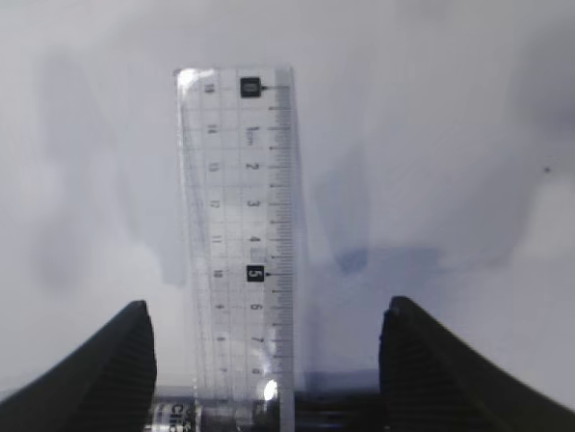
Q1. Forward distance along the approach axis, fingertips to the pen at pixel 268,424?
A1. It's 6mm.

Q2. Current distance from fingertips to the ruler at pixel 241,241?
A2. About 22mm.

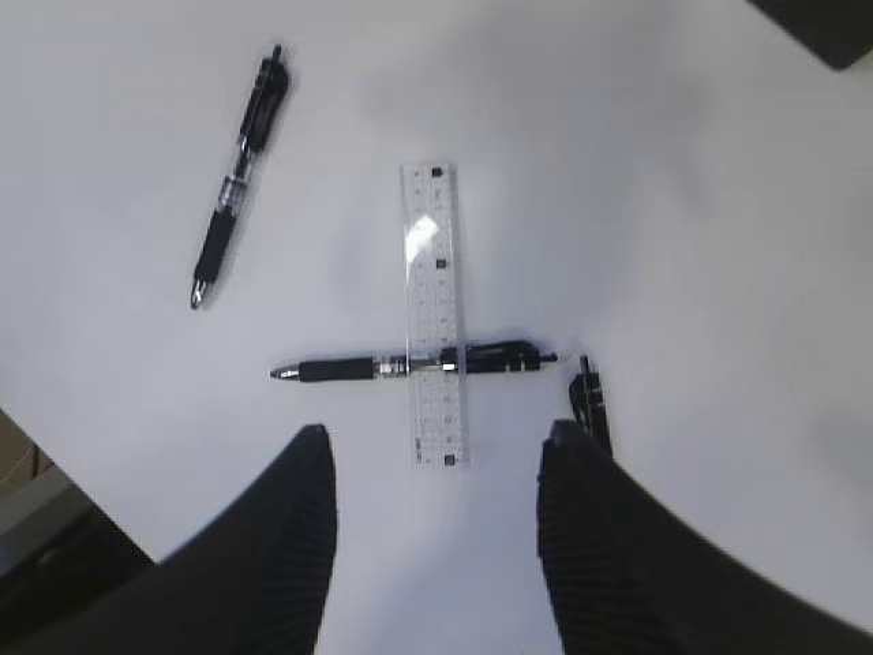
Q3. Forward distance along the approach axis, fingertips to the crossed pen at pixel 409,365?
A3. It's 199mm.

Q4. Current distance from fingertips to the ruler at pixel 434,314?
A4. About 223mm.

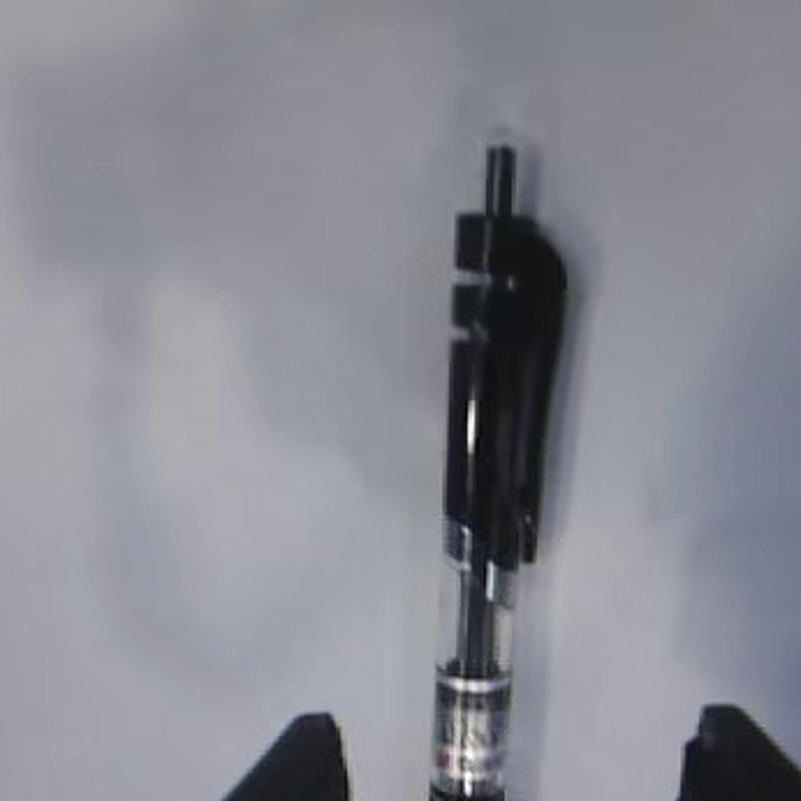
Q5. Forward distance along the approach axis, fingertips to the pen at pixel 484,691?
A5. It's 43mm.

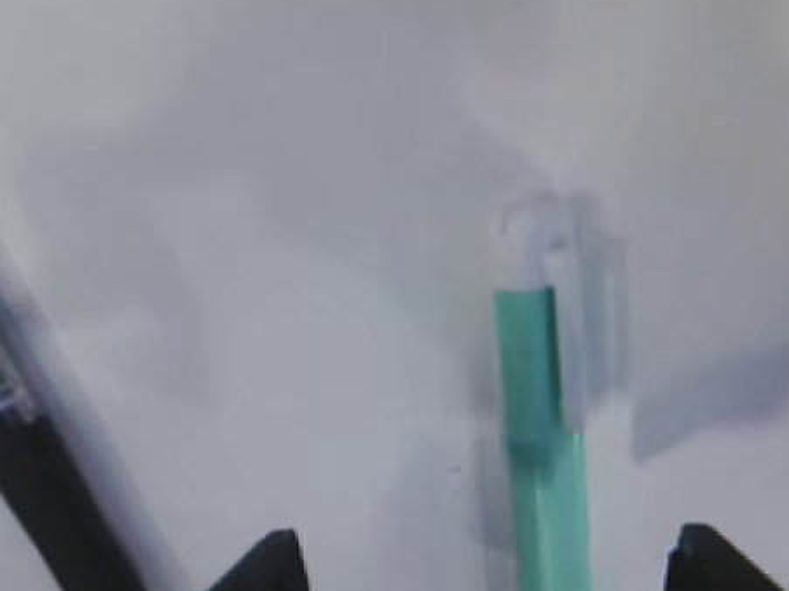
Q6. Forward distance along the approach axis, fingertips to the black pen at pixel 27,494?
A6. It's 24mm.

